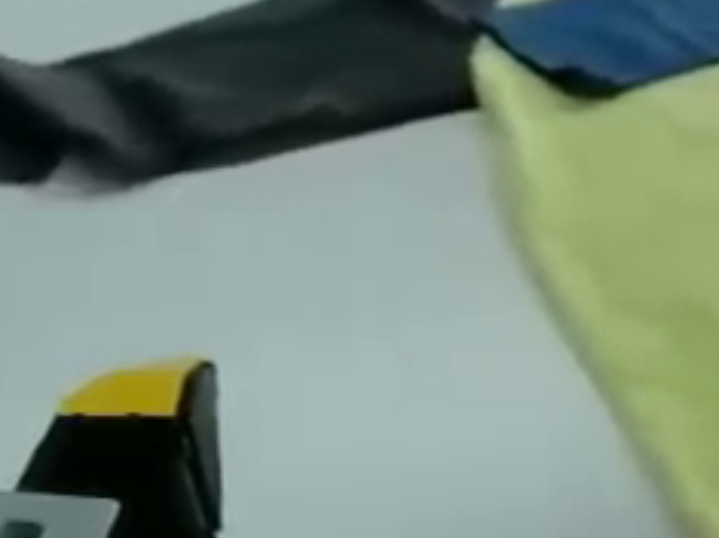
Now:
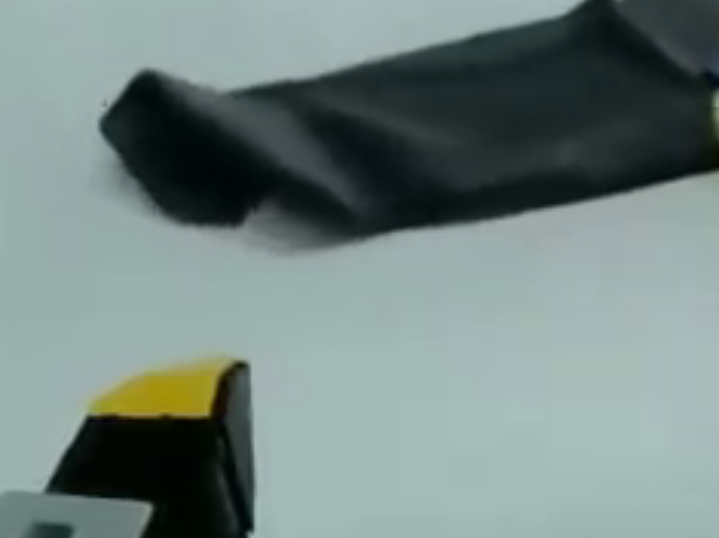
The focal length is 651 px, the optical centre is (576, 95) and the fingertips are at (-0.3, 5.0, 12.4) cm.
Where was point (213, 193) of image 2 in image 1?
[27, 155]
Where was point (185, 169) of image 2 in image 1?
[7, 136]
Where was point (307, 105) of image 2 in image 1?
[113, 70]
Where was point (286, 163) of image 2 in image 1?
[77, 122]
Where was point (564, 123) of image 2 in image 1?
[329, 72]
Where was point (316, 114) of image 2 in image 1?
[119, 78]
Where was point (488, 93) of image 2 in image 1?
[271, 48]
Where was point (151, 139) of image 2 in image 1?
out of view
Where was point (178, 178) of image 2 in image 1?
[2, 145]
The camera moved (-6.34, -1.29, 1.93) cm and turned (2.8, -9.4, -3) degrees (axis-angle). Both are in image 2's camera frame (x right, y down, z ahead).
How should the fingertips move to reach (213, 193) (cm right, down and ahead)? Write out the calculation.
Match in image 1: (27, 155)
Lens distortion: too large to triangulate
Depth by eye ~ 23.2 cm
Right of the camera ~ -14.7 cm
Down from the camera ~ 4.0 cm
Offset = (right, down, depth) - fingertips = (-14.7, 4.0, 23.2) - (-0.3, 5.0, 12.4) = (-14.4, -1.0, 10.8) cm
Between the fingers? no
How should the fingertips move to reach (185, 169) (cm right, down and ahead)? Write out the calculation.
Match in image 1: (7, 136)
Lens distortion: too large to triangulate
Depth by eye ~ 22.6 cm
Right of the camera ~ -15.7 cm
Down from the camera ~ 3.0 cm
Offset = (right, down, depth) - fingertips = (-15.7, 3.0, 22.6) - (-0.3, 5.0, 12.4) = (-15.4, -2.0, 10.2) cm
Between the fingers? no
